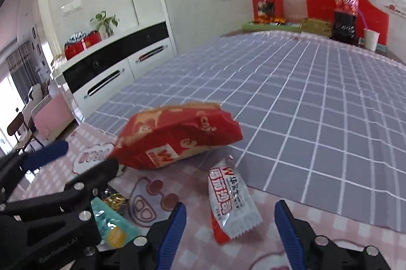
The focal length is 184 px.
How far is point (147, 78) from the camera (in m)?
0.391
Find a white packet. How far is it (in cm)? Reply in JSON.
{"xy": [233, 208], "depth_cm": 12.7}
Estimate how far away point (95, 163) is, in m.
0.206
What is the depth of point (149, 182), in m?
0.173
